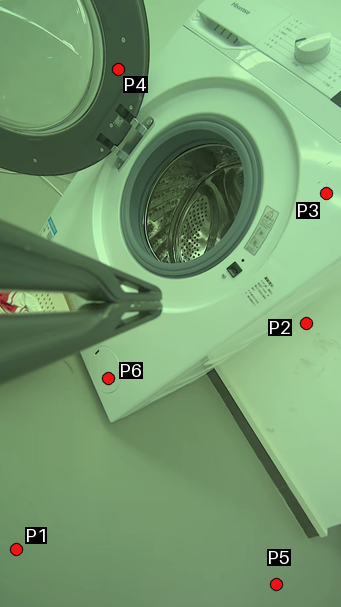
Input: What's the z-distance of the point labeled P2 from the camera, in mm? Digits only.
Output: 926
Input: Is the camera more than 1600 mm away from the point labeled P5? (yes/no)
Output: No.
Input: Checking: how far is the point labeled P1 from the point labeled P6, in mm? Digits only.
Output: 329
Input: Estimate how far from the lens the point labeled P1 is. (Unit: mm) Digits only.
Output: 401
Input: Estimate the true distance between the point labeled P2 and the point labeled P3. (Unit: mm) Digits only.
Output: 646
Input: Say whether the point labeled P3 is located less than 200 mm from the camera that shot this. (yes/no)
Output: No.
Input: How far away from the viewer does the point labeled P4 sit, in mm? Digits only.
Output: 491
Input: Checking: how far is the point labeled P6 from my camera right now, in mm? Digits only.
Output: 631
